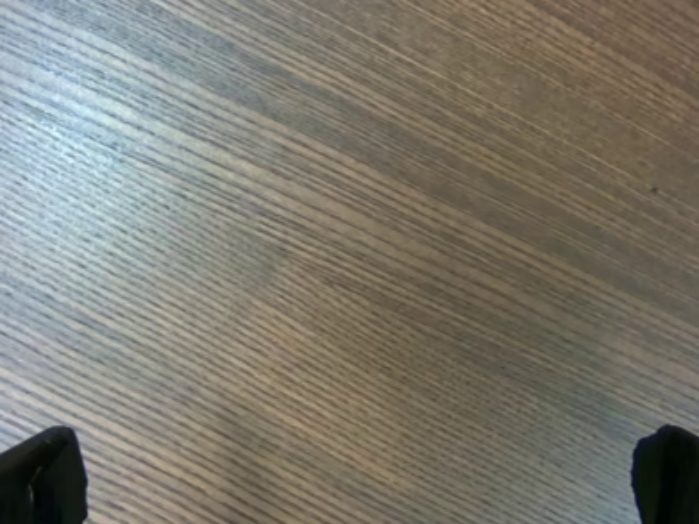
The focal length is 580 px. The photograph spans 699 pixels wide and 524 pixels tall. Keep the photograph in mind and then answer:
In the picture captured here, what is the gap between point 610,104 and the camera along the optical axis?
0.18 meters

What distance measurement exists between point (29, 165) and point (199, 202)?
0.152 ft

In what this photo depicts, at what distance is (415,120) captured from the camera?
0.17 metres

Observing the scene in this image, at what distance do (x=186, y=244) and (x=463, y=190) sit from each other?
0.08 m

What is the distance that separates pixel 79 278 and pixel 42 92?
0.05m

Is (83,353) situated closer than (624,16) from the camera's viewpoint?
Yes

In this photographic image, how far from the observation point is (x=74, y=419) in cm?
16.0

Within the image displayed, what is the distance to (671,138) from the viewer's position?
0.18 m

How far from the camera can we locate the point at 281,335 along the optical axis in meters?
0.17

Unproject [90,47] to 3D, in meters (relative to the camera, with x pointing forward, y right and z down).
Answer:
(0.163, -0.072, -0.060)

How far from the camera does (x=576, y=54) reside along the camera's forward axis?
17.9 centimetres

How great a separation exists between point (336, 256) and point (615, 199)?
9.0 cm

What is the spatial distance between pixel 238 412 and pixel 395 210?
0.07m

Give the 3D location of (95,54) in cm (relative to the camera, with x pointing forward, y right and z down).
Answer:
(16.3, -7.1, -5.8)

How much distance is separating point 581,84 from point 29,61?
0.16m

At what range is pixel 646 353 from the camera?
179 mm

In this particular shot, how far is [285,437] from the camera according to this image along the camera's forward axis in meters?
0.17

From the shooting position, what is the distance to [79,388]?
0.16 meters

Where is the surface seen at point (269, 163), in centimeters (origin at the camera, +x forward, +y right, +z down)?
(16.8, -2.3, -2.8)
